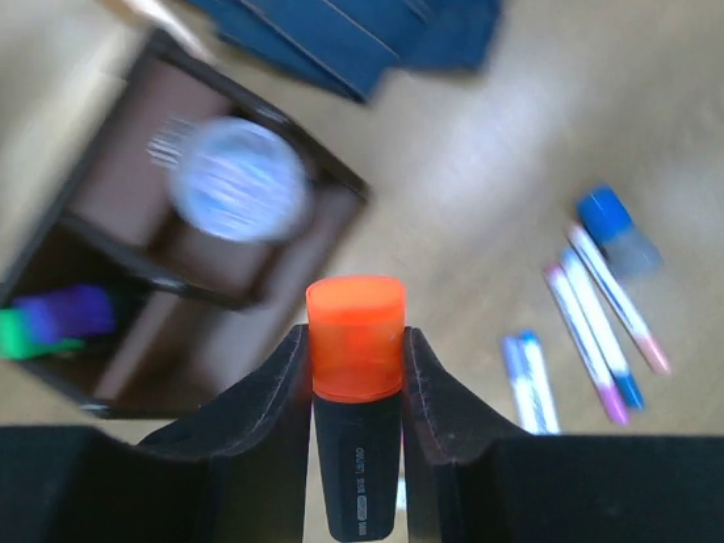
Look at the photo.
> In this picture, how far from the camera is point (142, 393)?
30.2 centimeters.
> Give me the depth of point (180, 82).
26.9 centimeters.
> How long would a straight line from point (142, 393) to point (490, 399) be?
23.7 centimeters.
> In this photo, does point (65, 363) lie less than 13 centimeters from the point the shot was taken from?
No.
